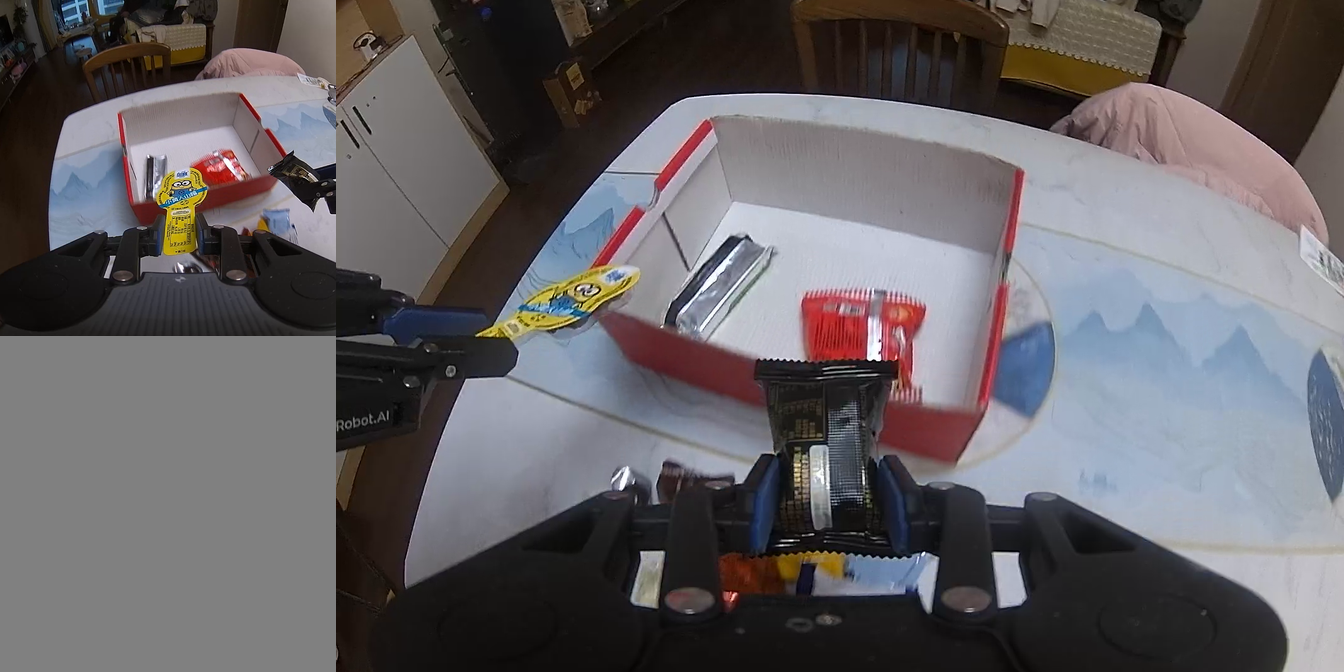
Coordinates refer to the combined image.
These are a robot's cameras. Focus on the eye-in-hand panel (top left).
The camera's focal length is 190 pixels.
The spot at (44, 105) and the yellow packet at (181, 206) are 2.47 meters apart.
Relative to the camera, the yellow packet at (181, 206) sits at a depth of 0.15 meters.
A straight line from the spot at (118, 38) to the spot at (284, 253) would be 3.43 meters long.
The spot at (118, 38) is at a depth of 2.58 meters.
The spot at (317, 236) appears at a camera distance of 0.31 meters.
Along the camera's viewing axis, the spot at (208, 18) is 1.59 meters out.
As the crow flies, the spot at (182, 24) to the spot at (208, 18) is 0.29 meters.
Taking depth into account, the spot at (163, 7) and the spot at (317, 236) are 2.88 meters apart.
